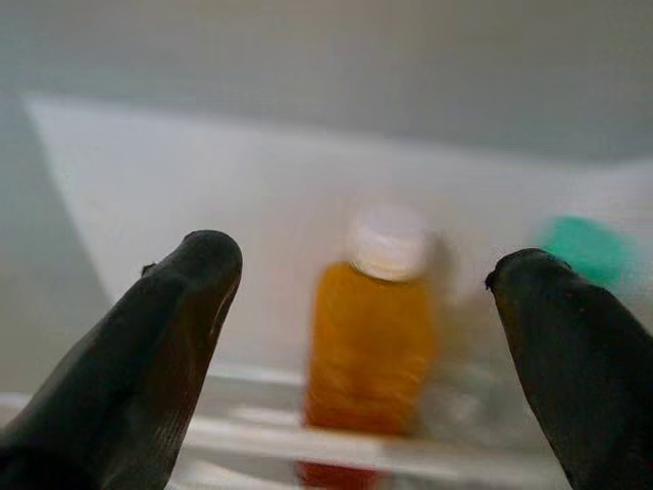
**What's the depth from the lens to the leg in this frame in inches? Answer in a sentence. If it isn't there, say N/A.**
N/A

